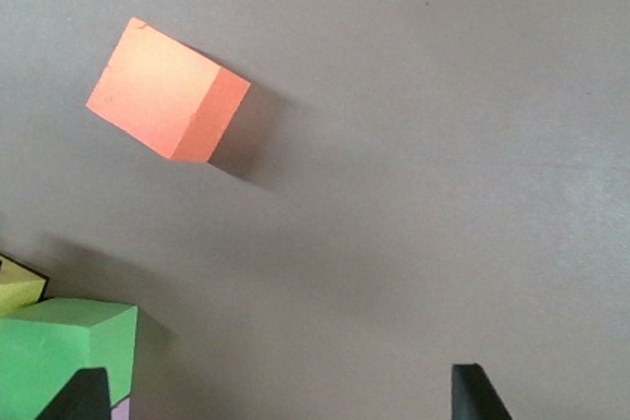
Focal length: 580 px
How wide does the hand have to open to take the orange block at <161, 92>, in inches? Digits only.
3.0
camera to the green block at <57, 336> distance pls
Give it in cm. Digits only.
32.8
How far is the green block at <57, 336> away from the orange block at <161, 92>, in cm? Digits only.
15.1
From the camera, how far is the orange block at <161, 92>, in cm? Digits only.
32.0
